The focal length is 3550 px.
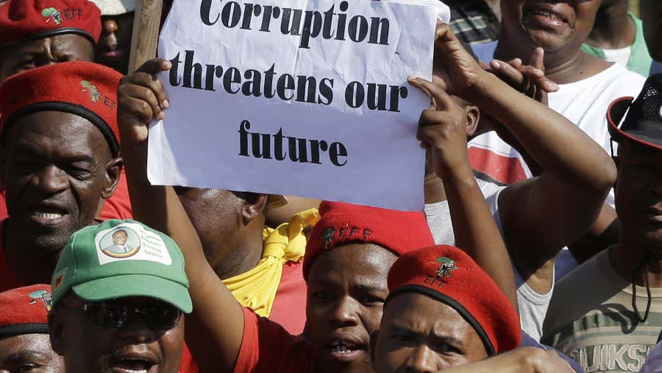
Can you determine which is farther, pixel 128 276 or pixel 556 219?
pixel 556 219

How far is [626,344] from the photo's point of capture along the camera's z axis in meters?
11.2

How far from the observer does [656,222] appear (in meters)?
11.5

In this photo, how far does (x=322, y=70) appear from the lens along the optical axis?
10149mm

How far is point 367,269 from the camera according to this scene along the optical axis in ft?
34.5

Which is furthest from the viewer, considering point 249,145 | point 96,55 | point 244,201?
point 96,55

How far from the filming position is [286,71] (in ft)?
33.3

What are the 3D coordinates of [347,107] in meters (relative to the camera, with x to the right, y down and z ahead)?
(0.05, -0.22, 10.10)

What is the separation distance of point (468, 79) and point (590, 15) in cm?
324

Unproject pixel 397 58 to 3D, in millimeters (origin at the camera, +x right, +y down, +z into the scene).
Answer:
(189, -363, 10092)

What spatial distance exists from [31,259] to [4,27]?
2083 millimetres

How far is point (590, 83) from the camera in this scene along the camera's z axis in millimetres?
13411

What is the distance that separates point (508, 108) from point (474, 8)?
501cm

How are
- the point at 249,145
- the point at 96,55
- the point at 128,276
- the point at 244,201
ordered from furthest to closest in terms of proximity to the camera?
1. the point at 96,55
2. the point at 244,201
3. the point at 249,145
4. the point at 128,276

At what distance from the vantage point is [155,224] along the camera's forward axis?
32.8 ft

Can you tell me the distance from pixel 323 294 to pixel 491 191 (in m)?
1.58

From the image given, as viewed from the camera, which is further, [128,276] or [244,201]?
[244,201]

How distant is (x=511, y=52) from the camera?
44.3 ft

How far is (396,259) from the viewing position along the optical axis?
10465 mm

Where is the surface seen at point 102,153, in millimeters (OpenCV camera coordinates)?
(-757, -110, 11764)

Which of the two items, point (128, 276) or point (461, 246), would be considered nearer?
point (128, 276)

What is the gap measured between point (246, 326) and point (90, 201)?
5.22 ft

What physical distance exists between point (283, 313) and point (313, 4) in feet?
6.75
